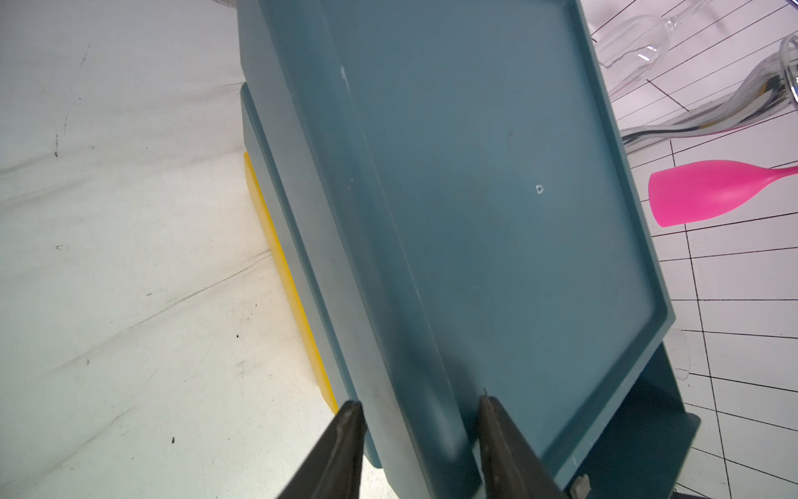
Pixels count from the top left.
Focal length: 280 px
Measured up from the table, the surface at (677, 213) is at 16 centimeters.
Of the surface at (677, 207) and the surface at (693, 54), the surface at (677, 207) is lower.
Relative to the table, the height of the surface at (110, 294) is 0 centimeters.
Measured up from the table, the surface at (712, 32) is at 22 centimeters.
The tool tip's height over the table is 21 centimeters.
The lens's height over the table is 29 centimeters.
